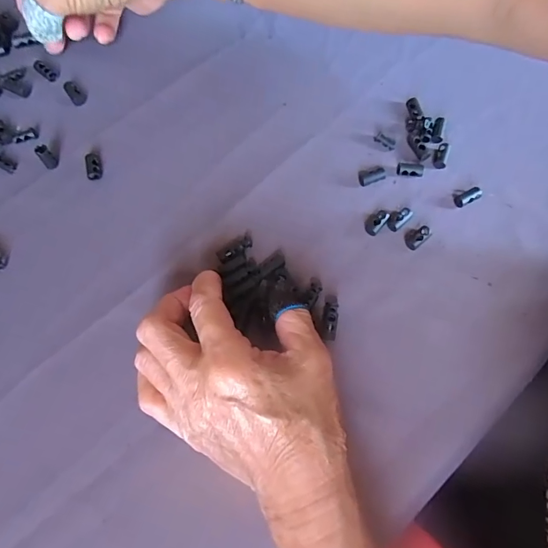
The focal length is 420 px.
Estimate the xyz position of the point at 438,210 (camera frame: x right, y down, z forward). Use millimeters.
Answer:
(120, -47, 311)

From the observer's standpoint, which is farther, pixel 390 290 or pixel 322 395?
pixel 390 290

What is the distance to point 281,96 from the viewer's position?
344 mm

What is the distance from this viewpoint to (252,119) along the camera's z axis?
1.107 feet

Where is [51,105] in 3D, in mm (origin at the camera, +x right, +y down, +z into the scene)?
(-174, -132, 332)

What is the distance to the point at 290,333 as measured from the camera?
24.0 centimetres

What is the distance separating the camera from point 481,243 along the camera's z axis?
303mm

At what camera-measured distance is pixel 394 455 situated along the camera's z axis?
26.2 cm

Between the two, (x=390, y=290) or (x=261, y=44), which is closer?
(x=390, y=290)

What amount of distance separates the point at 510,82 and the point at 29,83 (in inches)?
14.98

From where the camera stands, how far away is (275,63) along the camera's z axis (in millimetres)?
356

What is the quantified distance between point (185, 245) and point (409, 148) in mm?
184

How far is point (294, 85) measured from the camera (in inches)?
13.70

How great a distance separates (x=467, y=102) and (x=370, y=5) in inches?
4.78

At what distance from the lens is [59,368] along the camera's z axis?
0.27m

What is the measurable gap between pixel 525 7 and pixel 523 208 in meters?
0.13

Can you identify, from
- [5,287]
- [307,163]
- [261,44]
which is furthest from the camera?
[261,44]

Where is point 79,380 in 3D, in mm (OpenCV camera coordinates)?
(-122, 67, 267)

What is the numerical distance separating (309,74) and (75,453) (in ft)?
1.07

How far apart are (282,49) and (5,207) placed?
0.819 ft

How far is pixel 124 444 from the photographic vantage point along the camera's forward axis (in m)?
0.26

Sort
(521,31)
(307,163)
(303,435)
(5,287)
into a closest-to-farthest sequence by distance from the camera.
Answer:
(303,435) < (521,31) < (5,287) < (307,163)
